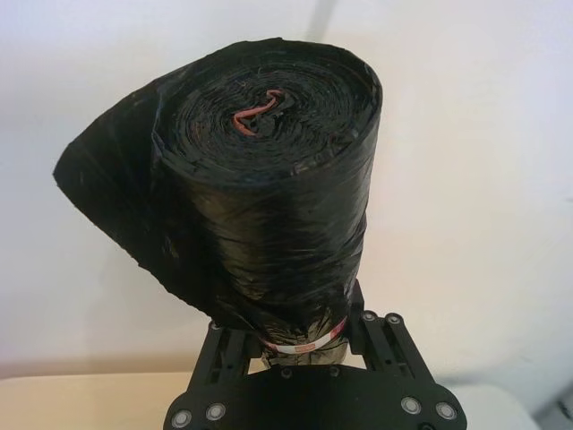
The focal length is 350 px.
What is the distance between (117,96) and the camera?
0.146 meters

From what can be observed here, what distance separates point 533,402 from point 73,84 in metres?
0.608

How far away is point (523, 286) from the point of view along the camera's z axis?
294 millimetres

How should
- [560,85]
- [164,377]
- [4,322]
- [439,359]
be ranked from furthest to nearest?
1. [439,359]
2. [164,377]
3. [4,322]
4. [560,85]

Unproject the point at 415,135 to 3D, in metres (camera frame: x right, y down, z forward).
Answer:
(0.068, -0.042, 0.186)

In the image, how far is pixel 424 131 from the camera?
0.186 metres

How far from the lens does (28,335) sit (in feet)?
0.752

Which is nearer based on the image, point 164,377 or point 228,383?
point 228,383

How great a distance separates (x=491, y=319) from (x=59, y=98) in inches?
14.06

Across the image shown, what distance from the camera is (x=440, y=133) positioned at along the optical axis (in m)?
0.189

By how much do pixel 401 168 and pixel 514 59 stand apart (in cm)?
7.5

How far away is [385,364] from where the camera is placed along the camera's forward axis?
0.125m

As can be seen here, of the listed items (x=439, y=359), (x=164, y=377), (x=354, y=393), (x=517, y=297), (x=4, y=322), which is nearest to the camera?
(x=354, y=393)

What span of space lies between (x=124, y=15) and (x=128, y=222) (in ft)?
0.289

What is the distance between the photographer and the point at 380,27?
0.150 m

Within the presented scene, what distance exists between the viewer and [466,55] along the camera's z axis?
0.546 feet

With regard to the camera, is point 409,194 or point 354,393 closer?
point 354,393

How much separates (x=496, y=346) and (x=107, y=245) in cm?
36.4

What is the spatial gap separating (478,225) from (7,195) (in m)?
0.273

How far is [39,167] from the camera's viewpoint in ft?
0.524

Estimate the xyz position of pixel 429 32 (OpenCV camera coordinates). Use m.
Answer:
(0.063, -0.082, 0.156)

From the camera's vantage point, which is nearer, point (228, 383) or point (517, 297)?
point (228, 383)

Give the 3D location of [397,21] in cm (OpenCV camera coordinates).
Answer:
(4.7, -8.3, 15.0)
